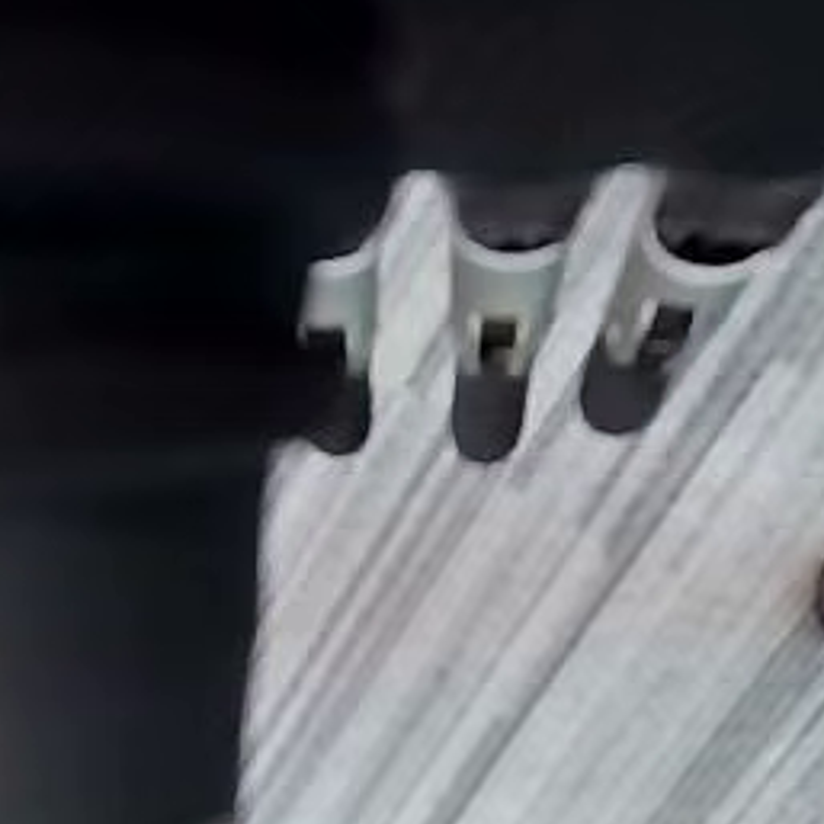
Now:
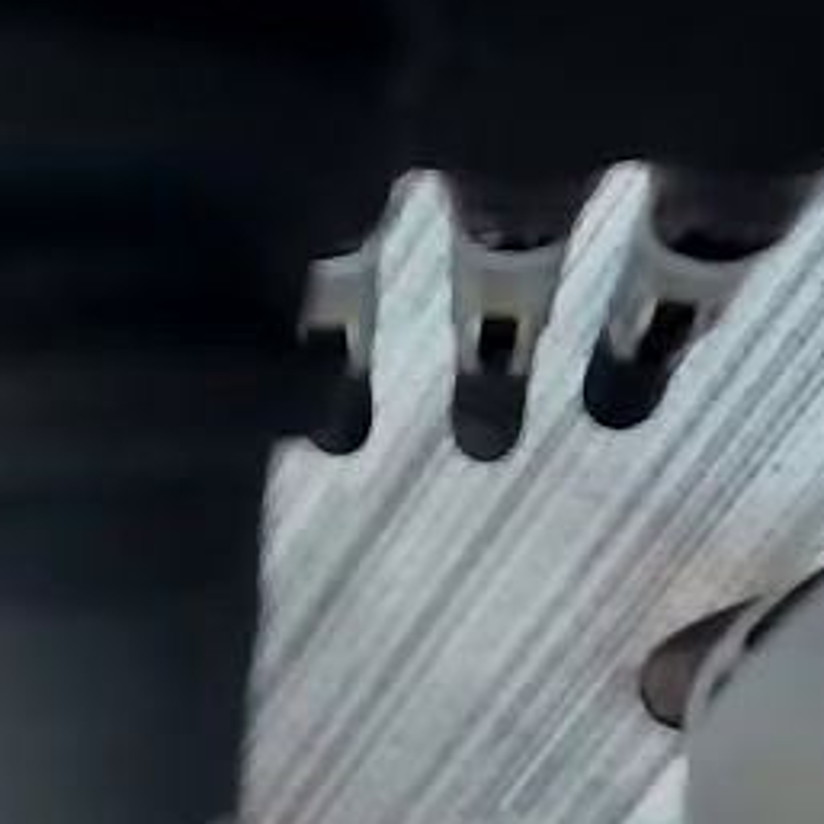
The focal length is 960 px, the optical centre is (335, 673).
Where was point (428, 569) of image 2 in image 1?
hidden
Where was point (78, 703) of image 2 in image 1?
on the gripper
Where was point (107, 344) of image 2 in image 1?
on the gripper
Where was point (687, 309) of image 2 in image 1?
on the gripper
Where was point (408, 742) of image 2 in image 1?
out of view
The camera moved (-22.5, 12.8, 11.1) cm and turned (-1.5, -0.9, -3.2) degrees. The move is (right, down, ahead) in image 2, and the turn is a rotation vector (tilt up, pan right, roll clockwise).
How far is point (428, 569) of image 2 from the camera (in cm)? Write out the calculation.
Same point in image 1: hidden, so can't triangulate
Estimated depth: about 60.6 cm
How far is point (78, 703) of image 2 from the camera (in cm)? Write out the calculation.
Same point in image 1: it moves with the camera, so can't triangulate
Estimated depth: about 5.1 cm
